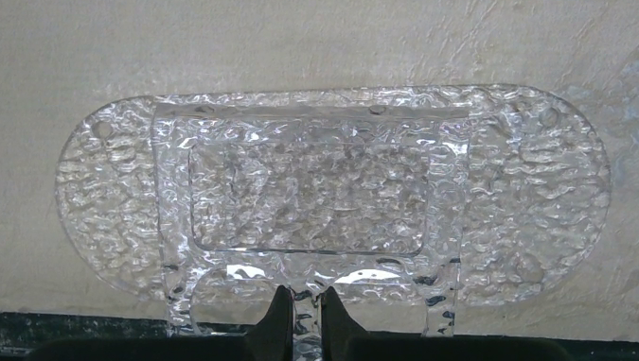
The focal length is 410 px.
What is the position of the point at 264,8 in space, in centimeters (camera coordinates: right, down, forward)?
(-2.7, -8.4, 20.3)

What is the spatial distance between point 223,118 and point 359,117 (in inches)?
2.72

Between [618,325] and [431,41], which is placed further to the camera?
[618,325]

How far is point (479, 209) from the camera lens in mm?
216

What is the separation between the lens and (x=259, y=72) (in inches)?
8.23

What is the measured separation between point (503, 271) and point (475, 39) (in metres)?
0.123

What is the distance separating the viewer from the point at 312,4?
0.662 ft

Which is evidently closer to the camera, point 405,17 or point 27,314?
point 405,17

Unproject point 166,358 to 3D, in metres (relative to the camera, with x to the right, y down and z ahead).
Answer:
(-0.013, 0.015, 0.034)

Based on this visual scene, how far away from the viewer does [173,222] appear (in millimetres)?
224

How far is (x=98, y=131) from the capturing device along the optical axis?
21.9 cm

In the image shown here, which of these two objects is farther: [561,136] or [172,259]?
[172,259]

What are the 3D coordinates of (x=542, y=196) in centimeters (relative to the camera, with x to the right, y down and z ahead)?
(11.6, 0.8, 21.3)

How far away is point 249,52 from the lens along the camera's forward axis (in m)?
0.208

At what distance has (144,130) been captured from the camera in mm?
218

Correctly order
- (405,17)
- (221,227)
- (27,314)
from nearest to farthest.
(405,17)
(221,227)
(27,314)

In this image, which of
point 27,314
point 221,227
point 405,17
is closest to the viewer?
point 405,17

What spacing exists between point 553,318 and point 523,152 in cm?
9.7

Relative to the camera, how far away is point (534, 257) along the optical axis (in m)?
0.220

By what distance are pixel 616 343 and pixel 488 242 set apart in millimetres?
97

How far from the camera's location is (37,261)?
237mm

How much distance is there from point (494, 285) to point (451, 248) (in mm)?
34

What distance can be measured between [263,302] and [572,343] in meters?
0.214
